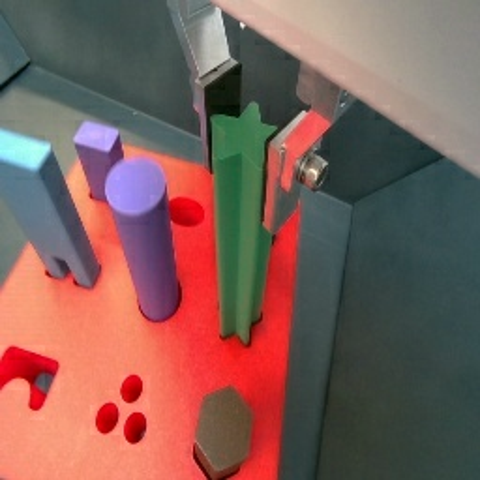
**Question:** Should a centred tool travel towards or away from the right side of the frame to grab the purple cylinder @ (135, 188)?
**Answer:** away from

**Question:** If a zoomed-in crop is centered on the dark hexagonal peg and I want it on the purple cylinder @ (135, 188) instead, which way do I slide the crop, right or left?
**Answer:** left

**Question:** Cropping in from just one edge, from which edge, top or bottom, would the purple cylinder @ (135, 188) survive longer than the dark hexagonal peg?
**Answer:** bottom

